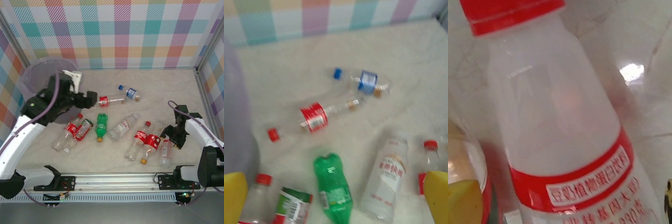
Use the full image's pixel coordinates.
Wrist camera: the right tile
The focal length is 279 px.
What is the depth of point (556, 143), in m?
0.082
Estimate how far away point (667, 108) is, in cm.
11.6
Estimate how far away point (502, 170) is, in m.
0.148
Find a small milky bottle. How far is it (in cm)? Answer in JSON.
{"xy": [557, 116], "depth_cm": 8.2}
